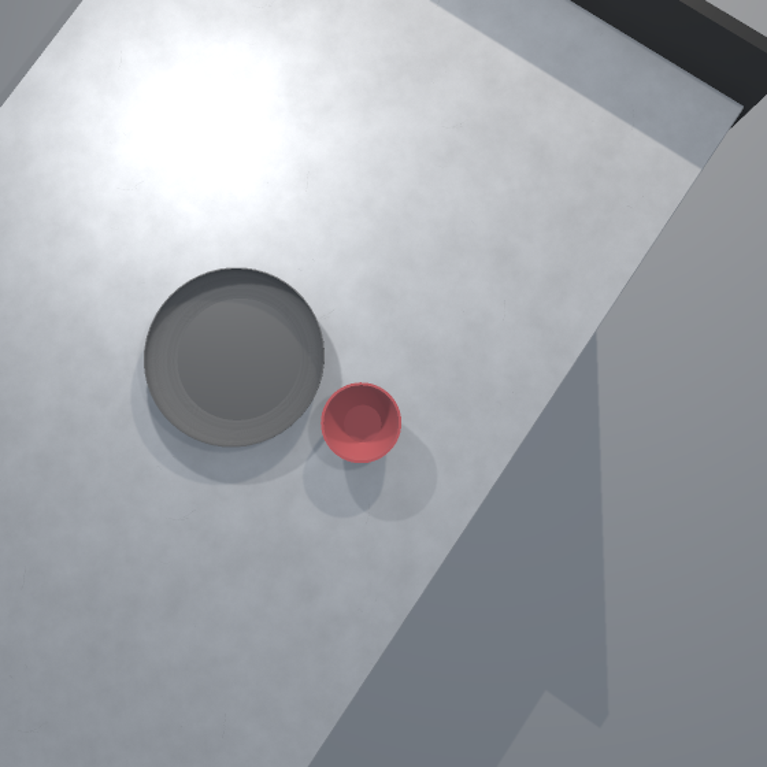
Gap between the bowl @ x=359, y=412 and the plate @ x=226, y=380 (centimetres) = 2.3
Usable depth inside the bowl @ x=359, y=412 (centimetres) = 4.0
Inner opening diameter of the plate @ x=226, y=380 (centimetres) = 25.9
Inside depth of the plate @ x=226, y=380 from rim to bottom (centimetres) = 2.8
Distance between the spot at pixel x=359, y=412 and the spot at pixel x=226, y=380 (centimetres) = 20.4
